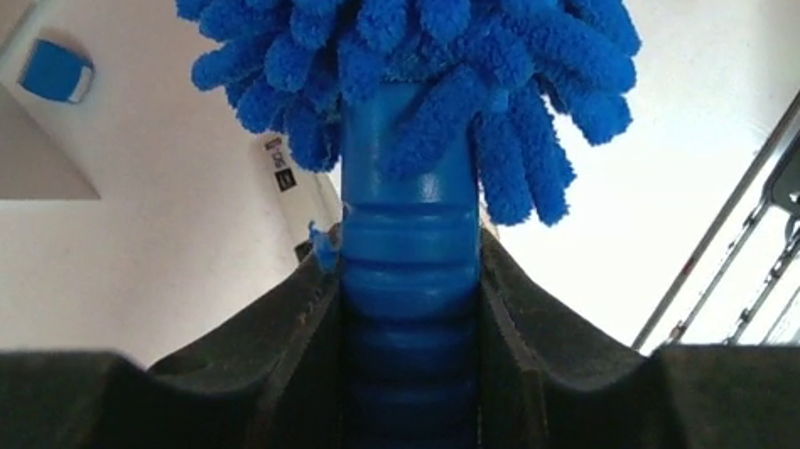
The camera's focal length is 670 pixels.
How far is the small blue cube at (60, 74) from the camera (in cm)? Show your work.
Physical span ~ 5.3 cm
Edges: (25, 62), (89, 85)
Span in pixels = sqrt((89 - 25)**2 + (85 - 62)**2) = 68 px
Depth = focal length * physical span / span in pixels = 670 * 5.3 / 68 = 52.2 cm
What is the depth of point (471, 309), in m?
0.111
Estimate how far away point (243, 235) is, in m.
0.501
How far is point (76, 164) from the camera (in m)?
0.531
